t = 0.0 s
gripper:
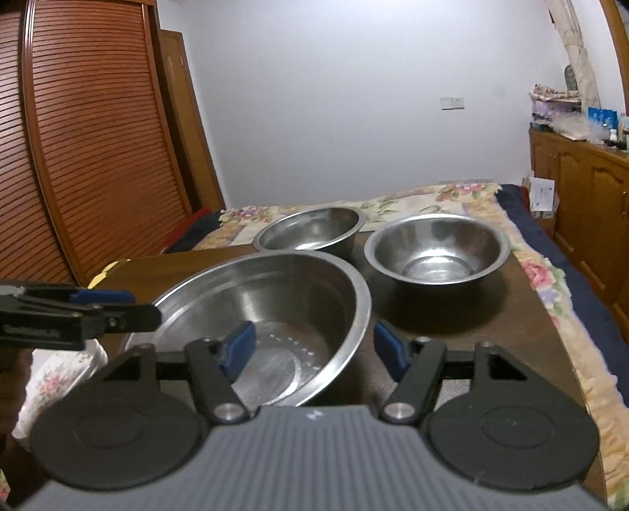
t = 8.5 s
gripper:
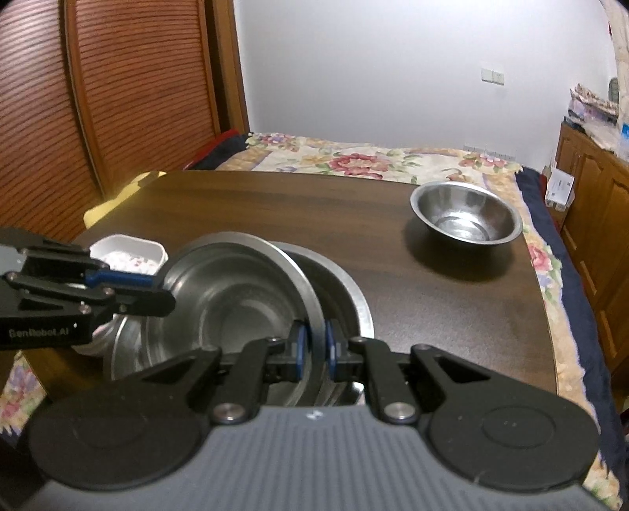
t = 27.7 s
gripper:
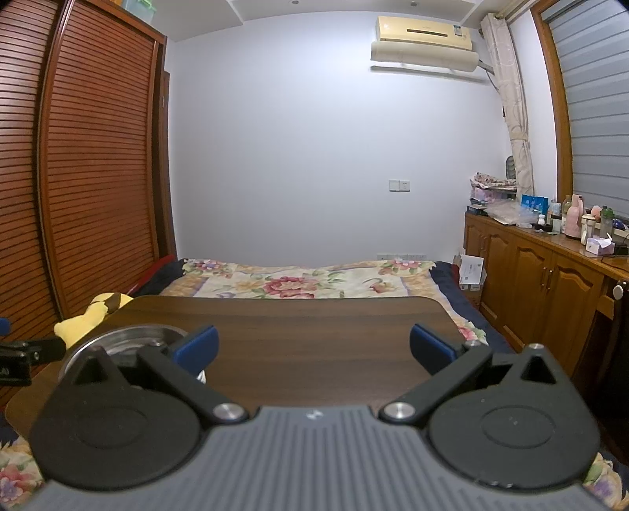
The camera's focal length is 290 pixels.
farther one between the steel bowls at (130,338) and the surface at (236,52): The surface at (236,52).
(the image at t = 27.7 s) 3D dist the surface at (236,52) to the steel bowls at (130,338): 245.9 cm.
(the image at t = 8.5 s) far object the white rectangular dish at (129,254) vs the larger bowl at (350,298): The white rectangular dish.
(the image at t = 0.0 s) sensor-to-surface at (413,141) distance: 179.2 cm.
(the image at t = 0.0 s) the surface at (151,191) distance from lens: 109.5 cm.
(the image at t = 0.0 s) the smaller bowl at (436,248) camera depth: 27.4 cm.
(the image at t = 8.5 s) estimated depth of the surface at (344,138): 207.6 cm.
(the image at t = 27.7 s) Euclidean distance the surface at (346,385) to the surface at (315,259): 199.5 cm.
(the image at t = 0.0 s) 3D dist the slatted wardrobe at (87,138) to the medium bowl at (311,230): 101.9 cm.
